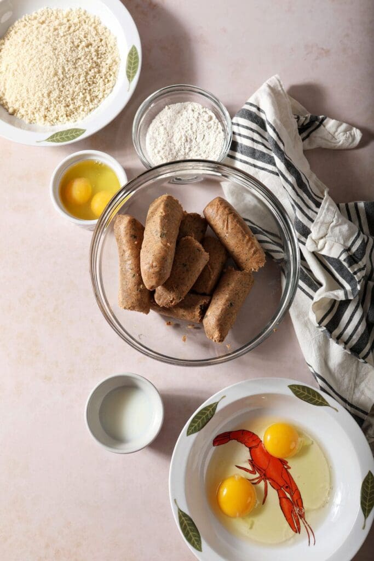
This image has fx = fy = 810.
Taking its longest dimension, the sausage link at (131,264) measures about 10.4 cm.
Side to side, the width of the white ceramic dish at (97,403) is about 9.0 cm.
The span of the large glass mixing bowl at (194,200) from edge to edge is 23.5 cm.
